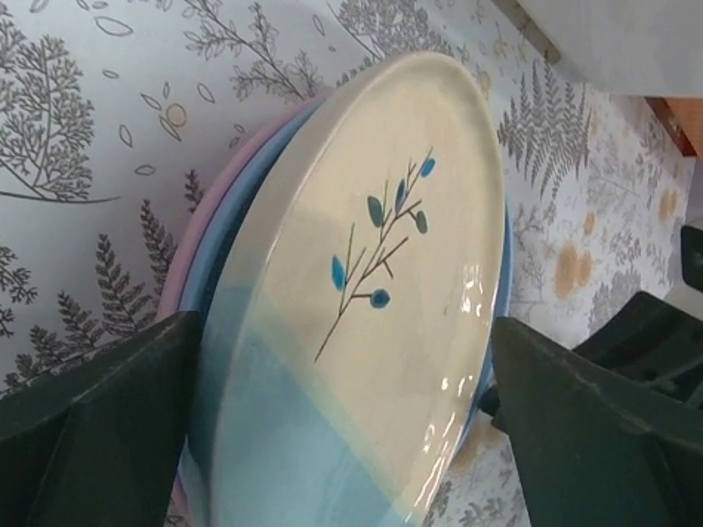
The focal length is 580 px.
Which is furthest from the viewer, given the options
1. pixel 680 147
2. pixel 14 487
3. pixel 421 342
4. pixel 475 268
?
pixel 680 147

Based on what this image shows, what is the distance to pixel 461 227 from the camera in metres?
0.251

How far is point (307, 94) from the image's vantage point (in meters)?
0.231

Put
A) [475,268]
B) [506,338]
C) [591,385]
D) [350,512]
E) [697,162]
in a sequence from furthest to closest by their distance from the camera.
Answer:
1. [697,162]
2. [475,268]
3. [350,512]
4. [506,338]
5. [591,385]

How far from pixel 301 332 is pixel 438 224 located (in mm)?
89

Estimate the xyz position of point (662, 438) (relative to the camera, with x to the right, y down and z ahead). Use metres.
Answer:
(0.038, 0.022, 0.071)

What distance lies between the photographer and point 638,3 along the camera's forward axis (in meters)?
0.277

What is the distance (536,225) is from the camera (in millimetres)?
408

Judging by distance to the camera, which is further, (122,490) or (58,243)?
(58,243)

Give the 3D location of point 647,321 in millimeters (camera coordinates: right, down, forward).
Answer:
(162, 32, 315)

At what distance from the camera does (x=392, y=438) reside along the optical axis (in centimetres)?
23.4

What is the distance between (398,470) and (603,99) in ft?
1.215

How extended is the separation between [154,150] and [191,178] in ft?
0.054

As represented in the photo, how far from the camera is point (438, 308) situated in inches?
9.85

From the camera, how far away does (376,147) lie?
18.3 cm

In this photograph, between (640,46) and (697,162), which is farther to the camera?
(697,162)

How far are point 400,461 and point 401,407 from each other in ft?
0.083

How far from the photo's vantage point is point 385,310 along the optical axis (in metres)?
0.212

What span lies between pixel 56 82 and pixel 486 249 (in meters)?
0.186

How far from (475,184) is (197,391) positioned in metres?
0.159

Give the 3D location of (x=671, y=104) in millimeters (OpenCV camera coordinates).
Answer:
(299, -149, 536)

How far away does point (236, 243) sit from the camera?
0.133 metres

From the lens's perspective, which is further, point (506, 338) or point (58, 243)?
point (58, 243)
